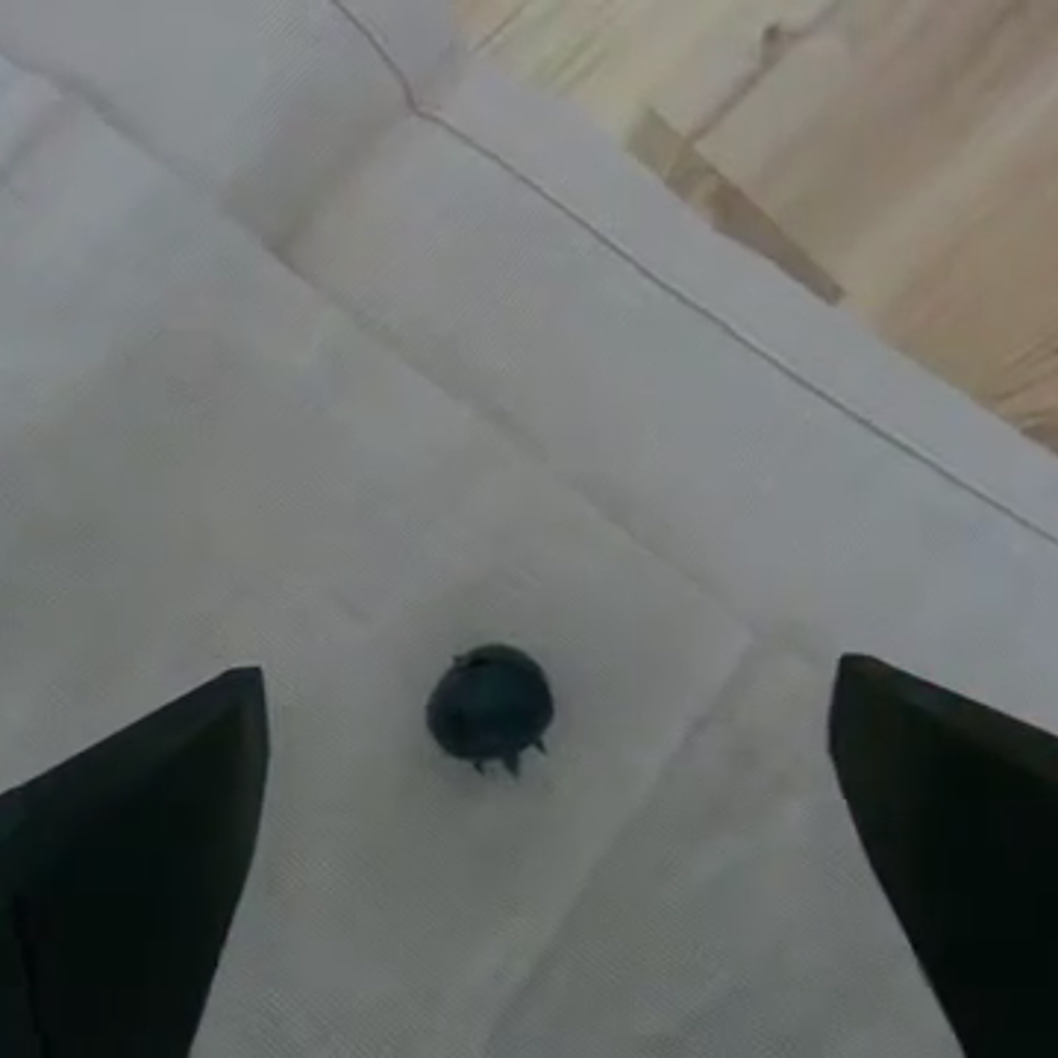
[INFO] the dark berry breadth (centimetres): 1.6
[INFO] the dark berry depth value (centimetres): 11.9
